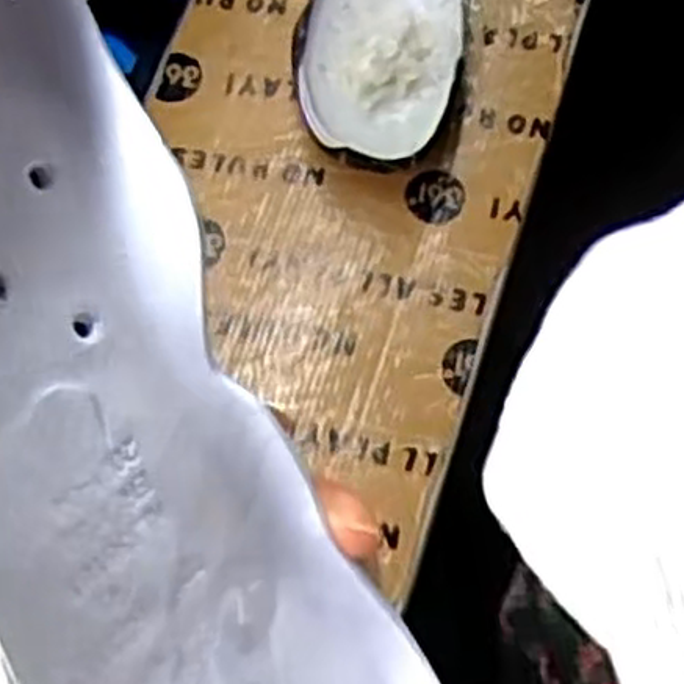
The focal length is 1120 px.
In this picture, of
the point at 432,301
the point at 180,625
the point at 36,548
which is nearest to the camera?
the point at 36,548

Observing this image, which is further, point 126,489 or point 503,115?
point 503,115

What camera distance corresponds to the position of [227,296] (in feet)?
2.05

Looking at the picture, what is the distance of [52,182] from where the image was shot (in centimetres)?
21.5

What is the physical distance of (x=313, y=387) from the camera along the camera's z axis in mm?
609

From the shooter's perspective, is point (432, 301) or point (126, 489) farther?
point (432, 301)

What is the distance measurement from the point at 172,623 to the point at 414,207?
1.435 ft

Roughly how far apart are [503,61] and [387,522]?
278 mm

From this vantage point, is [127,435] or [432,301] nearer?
[127,435]

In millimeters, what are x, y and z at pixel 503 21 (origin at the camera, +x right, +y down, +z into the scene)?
(97, -193, 663)

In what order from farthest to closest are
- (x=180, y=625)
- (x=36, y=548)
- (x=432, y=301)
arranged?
(x=432, y=301), (x=180, y=625), (x=36, y=548)

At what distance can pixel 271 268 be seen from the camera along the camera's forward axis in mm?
631

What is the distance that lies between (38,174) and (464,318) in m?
0.42

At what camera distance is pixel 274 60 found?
2.140ft

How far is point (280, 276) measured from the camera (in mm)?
630

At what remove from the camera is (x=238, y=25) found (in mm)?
661

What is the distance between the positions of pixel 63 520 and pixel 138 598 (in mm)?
24

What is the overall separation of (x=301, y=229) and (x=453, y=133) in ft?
0.34

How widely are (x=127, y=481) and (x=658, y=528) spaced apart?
102 millimetres

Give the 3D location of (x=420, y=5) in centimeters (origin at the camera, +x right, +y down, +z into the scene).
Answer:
(4.5, -19.5, 63.8)

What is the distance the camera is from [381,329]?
2.017 feet

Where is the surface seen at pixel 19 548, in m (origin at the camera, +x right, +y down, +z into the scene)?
(-0.057, 0.036, 0.202)

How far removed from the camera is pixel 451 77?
61.6 cm
